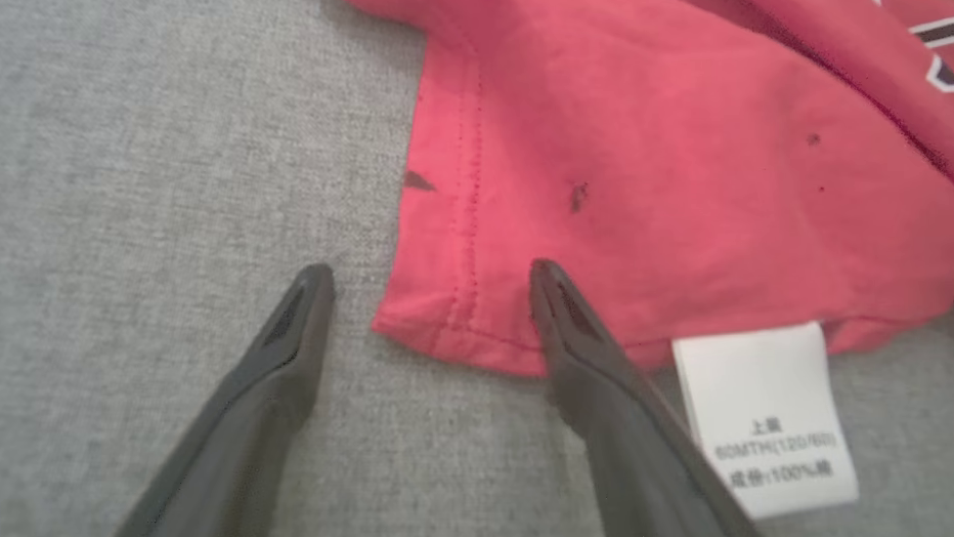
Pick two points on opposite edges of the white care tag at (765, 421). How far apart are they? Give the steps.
True size ≈ 3.2 cm
Edges: (745, 332), (787, 513)
Size in pixels = sqrt((787 - 745)^2 + (513 - 332)^2) = 186 px
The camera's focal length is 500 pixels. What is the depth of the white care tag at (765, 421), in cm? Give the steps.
Depth = focal length * true size / size in pixels = 500 * 3.2 / 186 = 8.6 cm
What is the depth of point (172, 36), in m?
0.120
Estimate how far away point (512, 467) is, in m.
0.090
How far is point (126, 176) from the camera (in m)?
0.099
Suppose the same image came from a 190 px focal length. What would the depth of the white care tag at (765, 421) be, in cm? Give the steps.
Depth = focal length * true size / size in pixels = 190 * 3.2 / 186 = 3.3 cm
